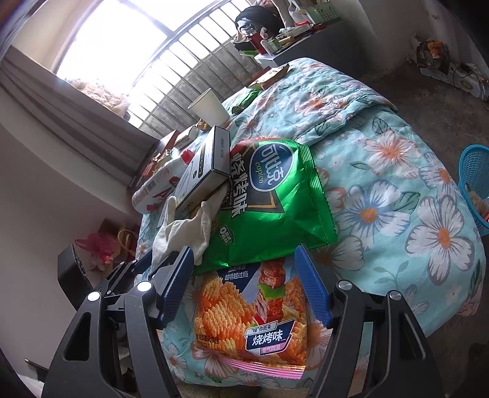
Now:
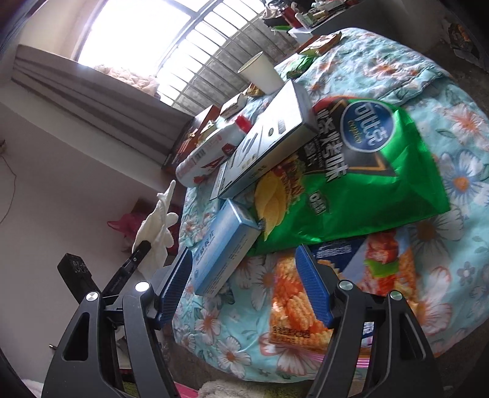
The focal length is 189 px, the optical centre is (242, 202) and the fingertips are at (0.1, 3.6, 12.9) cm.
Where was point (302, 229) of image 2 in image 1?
[216, 255]
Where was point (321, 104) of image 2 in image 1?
[236, 148]
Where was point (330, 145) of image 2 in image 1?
[240, 185]
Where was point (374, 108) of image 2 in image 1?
[277, 149]
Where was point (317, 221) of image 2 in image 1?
[226, 250]
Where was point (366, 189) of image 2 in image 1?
[258, 224]
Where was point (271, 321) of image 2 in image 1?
[195, 330]
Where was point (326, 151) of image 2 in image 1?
[236, 190]
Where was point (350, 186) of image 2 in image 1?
[246, 221]
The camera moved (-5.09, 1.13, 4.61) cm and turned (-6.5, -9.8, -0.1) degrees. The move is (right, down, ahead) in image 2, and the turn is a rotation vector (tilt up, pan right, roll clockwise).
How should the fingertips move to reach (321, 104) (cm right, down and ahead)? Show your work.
In image 1: (236, 148)
Lens distortion: too large to triangulate
Depth ≈ 16.5 cm
Right of the camera ≈ 8.2 cm
Down from the camera ≈ -10.2 cm
From the fingertips = (right, down, depth) - fingertips = (8.2, -10.2, 16.5) - (0.1, 3.6, 12.9) = (8.1, -13.8, 3.6) cm
Between the fingers? no
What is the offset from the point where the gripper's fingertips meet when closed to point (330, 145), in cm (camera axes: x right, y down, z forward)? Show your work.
In image 1: (240, 185)
Lens distortion: too large to triangulate
Depth ≈ 15.9 cm
Right of the camera ≈ 8.3 cm
Down from the camera ≈ -5.4 cm
From the fingertips = (right, down, depth) - fingertips = (8.3, -5.4, 15.9) - (0.1, 3.6, 12.9) = (8.2, -9.0, 3.0) cm
Between the fingers? no
